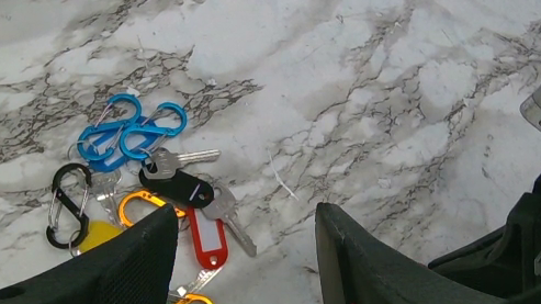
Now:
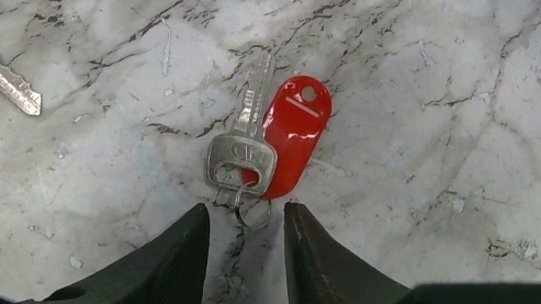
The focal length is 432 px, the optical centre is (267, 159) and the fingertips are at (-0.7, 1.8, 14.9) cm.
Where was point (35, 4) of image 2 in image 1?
[258, 202]
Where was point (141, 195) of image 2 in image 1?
out of view
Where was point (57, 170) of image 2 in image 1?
[259, 286]
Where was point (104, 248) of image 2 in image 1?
out of view
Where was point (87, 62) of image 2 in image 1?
[278, 232]
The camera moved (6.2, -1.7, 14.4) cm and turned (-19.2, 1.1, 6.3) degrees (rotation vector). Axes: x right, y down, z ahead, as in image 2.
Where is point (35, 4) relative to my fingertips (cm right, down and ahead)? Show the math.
Match in image 1: (258, 202)
Lens distortion: small
Without the rotation = (258, 202) rotated by (19.2, -1.1, -6.3) degrees = (246, 57)
Parallax in x = 246 - 35 = 211 px
Pixels from centre = 246 - 267 = -21 px
Depth = (focal length * move right - pixels from centre * move ahead) / parallax = (432 * 6.2 - (-21) * 14.4) / 211 = (2678.4 - (-302.4)) / 211 = 2980.8 / 211 = 14.1 cm
Right of the camera = (x - centre x) * depth / focal length = (35 - 267) * 14.1 / 432 = -7.6 cm
Down from the camera = (y - centre y) * depth / focal length = (4 - 159) * 14.1 / 432 = -5.1 cm
Offset = (right, down, depth) - fingertips = (-7.6, -5.1, 14.1) - (-0.7, 1.8, 14.9) = (-6.9, -6.9, -0.8) cm
Is that point where the fingertips would close? no
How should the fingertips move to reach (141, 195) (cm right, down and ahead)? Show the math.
Match in image 1: out of view, so can't triangulate
Estimated depth ~ 14.7 cm
Right of the camera = (x - centre x) * depth / focal length = (141 - 267) * 14.7 / 432 = -4.3 cm
Down from the camera = (y - centre y) * depth / focal length = (195 - 159) * 14.7 / 432 = 1.2 cm
Offset = (right, down, depth) - fingertips = (-4.3, 1.2, 14.7) - (-0.7, 1.8, 14.9) = (-3.6, -0.6, -0.2) cm
Is that point where the fingertips would close? maybe
